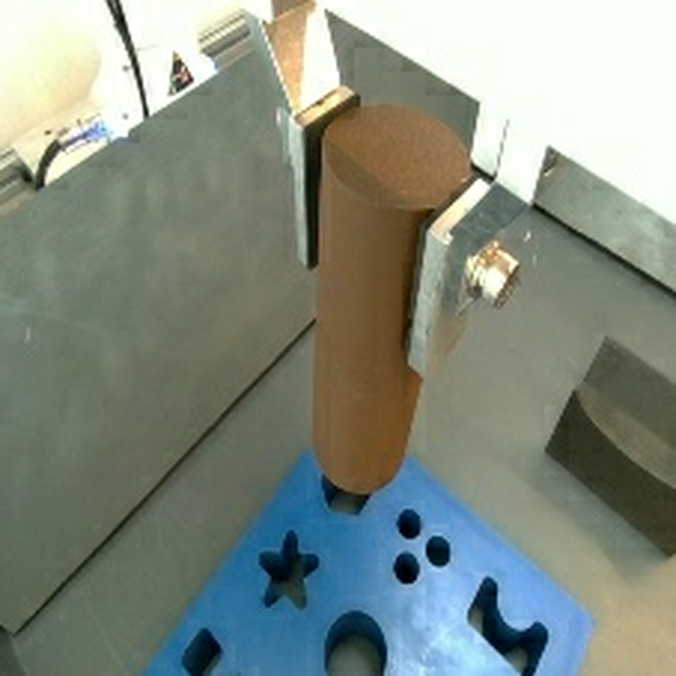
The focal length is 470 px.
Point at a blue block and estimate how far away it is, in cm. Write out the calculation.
Pixel: (480, 653)
Edges: (192, 608), (582, 608)
Size in pixels = 582 - 192 = 390 px
Actual size ≈ 28.0 cm
Depth = focal length × actual size / size in pixels = 470 × 28.0 / 390 = 33.7 cm
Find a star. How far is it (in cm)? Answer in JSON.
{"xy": [287, 570], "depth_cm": 37.8}
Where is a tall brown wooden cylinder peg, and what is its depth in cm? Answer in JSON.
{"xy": [385, 168], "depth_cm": 12.0}
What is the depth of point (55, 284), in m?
0.382
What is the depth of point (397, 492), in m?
0.375
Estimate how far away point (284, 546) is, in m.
0.362
